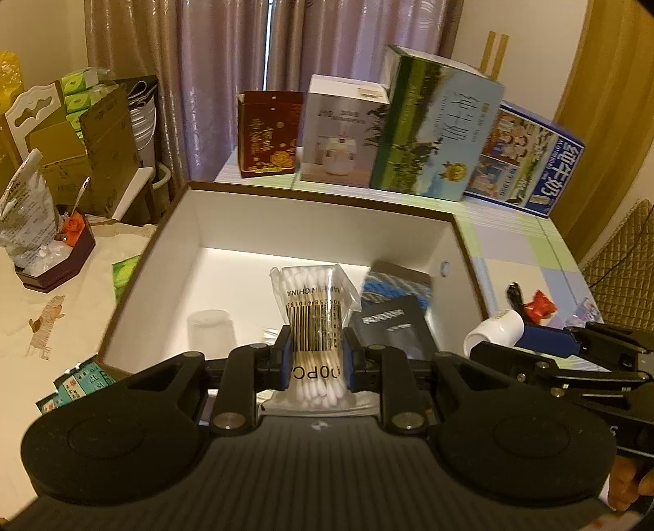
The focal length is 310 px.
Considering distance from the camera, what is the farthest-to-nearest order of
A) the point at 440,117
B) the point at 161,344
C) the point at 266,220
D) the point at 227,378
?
the point at 440,117, the point at 266,220, the point at 161,344, the point at 227,378

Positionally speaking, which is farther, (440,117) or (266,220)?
(440,117)

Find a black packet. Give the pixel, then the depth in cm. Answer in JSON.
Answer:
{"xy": [392, 327], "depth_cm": 30.9}

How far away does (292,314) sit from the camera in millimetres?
143

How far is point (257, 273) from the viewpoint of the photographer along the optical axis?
40.8cm

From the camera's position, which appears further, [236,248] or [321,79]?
[321,79]

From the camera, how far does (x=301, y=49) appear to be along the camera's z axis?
1.09 meters

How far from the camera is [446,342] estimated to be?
0.34m

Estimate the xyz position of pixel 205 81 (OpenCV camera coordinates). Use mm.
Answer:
(-536, -834, 1180)

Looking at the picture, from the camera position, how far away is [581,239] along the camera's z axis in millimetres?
816

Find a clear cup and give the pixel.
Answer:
(211, 331)

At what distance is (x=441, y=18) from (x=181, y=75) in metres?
1.21

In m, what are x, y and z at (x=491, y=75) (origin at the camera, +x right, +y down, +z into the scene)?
(0.573, -0.620, 0.768)

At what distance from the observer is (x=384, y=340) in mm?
300

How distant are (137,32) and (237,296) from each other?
144.1cm

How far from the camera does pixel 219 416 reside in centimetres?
6.2

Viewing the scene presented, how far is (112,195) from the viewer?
0.88m

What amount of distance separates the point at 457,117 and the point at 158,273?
515mm

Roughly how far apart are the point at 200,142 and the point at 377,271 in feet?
4.51

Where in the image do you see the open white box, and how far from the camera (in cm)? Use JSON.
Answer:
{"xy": [319, 213], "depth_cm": 37.0}

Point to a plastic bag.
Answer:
(29, 221)
